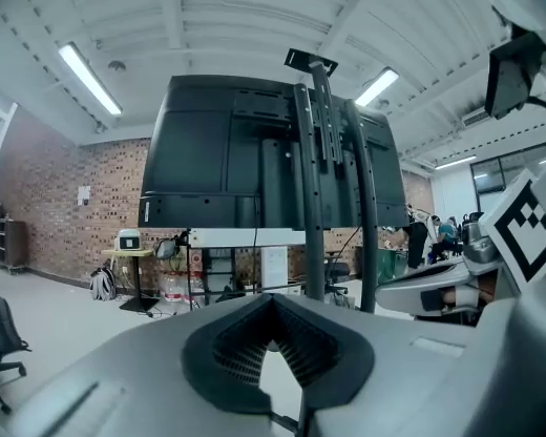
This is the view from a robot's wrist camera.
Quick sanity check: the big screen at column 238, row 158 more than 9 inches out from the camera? yes
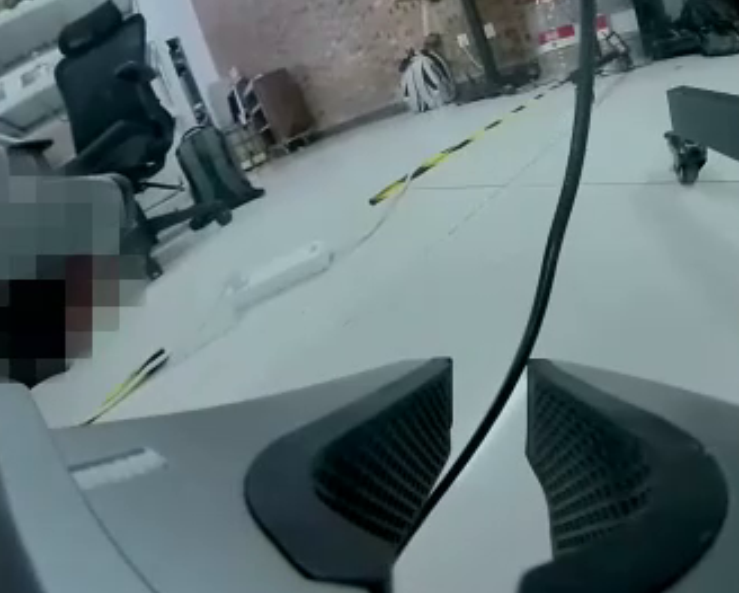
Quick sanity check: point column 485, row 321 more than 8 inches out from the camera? yes
